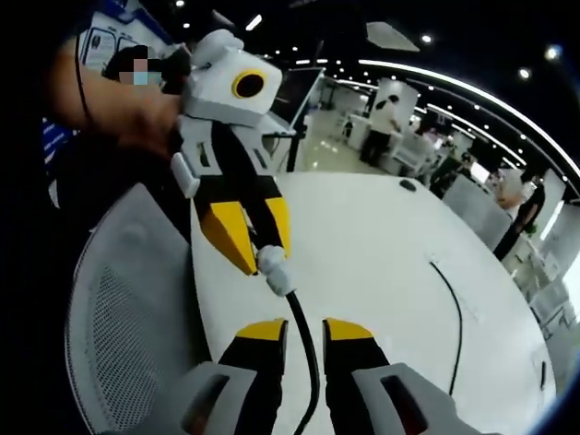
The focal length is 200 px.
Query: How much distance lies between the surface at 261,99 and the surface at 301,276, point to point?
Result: approximately 11.7 inches
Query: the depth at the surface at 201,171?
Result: approximately 4.3 inches
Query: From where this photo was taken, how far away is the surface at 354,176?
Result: approximately 31.4 inches
